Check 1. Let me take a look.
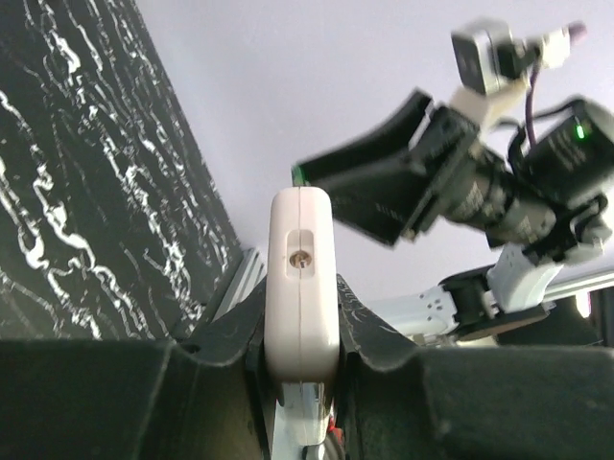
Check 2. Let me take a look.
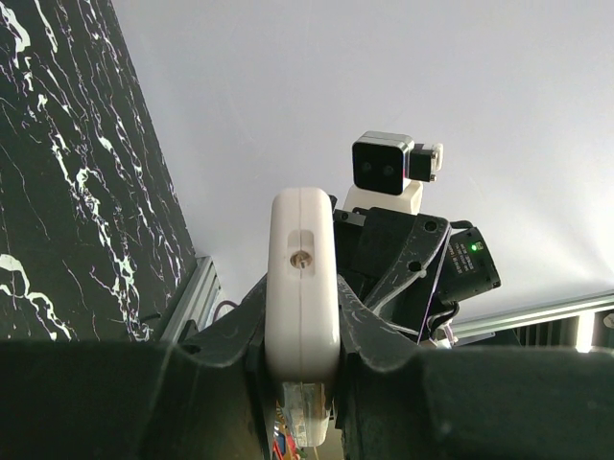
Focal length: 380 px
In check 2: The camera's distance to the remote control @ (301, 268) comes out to nine centimetres.
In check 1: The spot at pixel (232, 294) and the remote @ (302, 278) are fifty-seven centimetres apart.
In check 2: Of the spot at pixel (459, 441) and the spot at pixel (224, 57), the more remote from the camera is the spot at pixel (224, 57).
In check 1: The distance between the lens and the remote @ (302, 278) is nine centimetres.
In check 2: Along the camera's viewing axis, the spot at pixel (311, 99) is sixty-eight centimetres out.
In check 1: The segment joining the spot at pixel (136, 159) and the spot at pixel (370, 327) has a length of forty-six centimetres.
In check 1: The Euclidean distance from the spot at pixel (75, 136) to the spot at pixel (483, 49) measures thirty-seven centimetres.
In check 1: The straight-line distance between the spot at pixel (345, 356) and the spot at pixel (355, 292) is eighty-three centimetres.
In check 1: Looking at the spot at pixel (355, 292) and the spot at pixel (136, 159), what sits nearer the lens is the spot at pixel (136, 159).
